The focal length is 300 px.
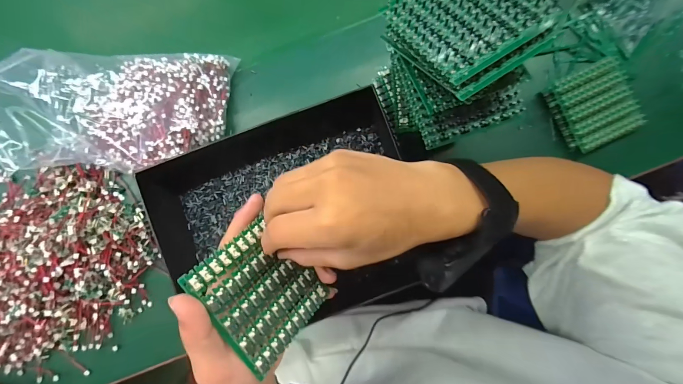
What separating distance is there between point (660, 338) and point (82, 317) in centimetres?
52.0

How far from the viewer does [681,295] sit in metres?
0.199

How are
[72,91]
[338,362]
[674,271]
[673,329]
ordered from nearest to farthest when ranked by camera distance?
[673,329]
[674,271]
[72,91]
[338,362]

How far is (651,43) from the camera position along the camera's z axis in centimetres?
38.4

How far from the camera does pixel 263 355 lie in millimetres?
205

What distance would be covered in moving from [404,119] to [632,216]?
0.650 feet

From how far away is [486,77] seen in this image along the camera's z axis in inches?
7.61

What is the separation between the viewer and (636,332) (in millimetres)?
194

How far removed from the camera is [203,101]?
1.098 ft

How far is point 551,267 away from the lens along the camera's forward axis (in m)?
0.280

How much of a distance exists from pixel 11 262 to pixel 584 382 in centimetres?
53.6

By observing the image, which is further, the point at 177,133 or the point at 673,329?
the point at 177,133

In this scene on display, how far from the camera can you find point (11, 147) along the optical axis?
0.959 ft

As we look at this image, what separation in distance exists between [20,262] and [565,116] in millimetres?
623

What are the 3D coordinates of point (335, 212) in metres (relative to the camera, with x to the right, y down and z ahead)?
(-0.003, 0.011, 0.157)

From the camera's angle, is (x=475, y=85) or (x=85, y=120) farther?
(x=85, y=120)

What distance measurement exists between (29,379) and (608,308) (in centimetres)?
59.3

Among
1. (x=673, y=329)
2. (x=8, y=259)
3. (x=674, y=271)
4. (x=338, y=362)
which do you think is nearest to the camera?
(x=673, y=329)

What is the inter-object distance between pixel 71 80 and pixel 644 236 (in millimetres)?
513

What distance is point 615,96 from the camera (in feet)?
1.127

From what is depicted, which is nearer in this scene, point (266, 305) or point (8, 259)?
point (266, 305)

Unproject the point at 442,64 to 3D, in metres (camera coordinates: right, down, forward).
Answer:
(0.063, -0.080, 0.188)

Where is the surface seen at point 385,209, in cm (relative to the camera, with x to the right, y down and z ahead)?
(2.5, 1.0, 17.0)
